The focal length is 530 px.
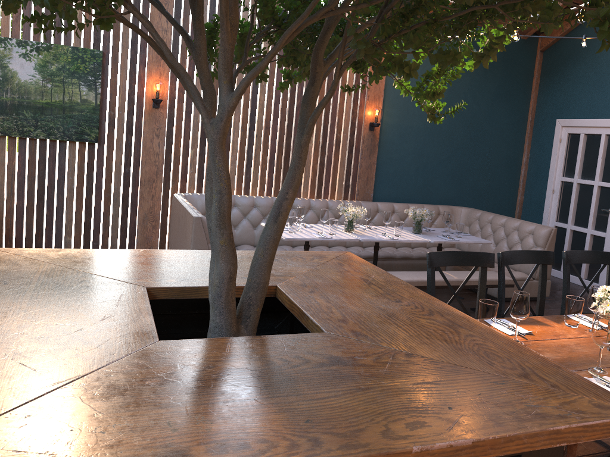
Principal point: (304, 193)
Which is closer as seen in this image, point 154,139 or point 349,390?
point 349,390

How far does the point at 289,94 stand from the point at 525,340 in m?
4.56

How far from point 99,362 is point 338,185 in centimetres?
567

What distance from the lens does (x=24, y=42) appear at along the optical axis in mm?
5365

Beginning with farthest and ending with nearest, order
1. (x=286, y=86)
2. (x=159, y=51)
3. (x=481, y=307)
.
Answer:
(x=286, y=86)
(x=481, y=307)
(x=159, y=51)

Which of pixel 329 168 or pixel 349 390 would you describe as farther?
pixel 329 168

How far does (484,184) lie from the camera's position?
25.5ft

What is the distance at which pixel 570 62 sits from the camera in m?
7.32

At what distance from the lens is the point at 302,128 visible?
6.01 ft

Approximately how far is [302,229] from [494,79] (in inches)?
159

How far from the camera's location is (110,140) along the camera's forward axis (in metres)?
5.84

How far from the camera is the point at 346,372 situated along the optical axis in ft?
4.60

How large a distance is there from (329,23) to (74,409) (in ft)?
4.67

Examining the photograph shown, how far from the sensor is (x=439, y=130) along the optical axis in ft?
24.2

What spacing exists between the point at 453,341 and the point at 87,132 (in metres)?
5.01

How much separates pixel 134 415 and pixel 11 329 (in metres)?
0.60

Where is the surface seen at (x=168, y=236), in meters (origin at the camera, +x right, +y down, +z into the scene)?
(-1.60, 0.51, 6.20)

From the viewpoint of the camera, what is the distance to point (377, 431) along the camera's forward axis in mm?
1125

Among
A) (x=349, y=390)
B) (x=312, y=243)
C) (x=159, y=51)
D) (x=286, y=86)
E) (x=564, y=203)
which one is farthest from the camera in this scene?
(x=564, y=203)

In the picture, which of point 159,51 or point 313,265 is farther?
point 313,265

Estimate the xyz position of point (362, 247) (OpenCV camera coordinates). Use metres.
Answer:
(0.74, 0.70, 6.78)

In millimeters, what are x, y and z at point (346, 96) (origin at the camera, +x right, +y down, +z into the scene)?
(539, -1245, 6767)

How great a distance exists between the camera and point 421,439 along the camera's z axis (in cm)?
111
